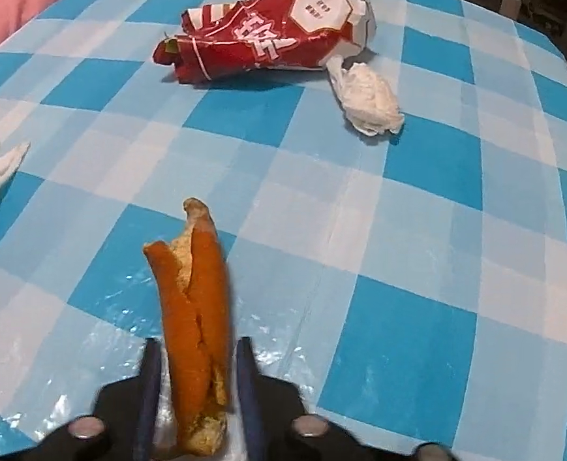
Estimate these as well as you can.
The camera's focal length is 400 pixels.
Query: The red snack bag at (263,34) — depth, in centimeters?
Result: It's roughly 23.3cm from the lens.
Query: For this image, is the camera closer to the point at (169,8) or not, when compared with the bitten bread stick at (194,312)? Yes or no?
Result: no
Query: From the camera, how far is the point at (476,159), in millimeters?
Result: It's roughly 205mm from the lens.
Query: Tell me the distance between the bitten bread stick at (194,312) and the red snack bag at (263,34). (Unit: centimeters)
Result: Close to 19.1cm.
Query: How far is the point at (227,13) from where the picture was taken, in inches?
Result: Depth: 10.0in.
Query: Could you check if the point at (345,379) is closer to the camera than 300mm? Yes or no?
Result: yes
